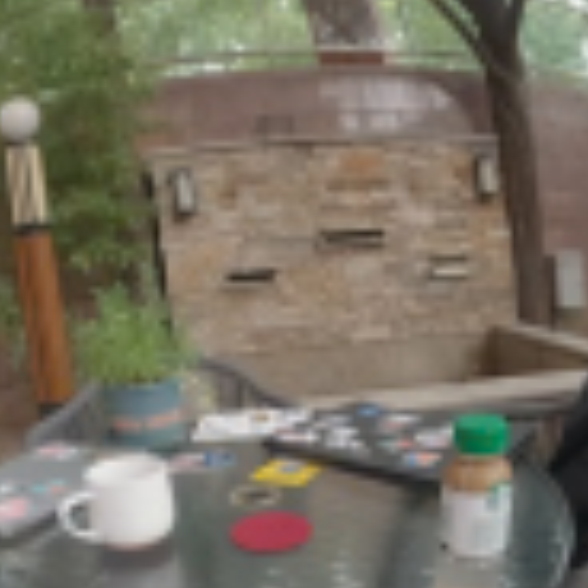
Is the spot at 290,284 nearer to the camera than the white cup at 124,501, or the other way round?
white cup at 124,501
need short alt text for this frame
Glass patio table with assorted items outdoors
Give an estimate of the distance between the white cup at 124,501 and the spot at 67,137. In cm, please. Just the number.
299
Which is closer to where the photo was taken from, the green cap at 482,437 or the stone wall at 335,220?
green cap
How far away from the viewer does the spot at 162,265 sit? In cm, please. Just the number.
364
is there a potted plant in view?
yes, there is
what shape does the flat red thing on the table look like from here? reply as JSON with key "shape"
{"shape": "oval"}
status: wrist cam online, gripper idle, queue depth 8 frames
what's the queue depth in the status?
8 frames
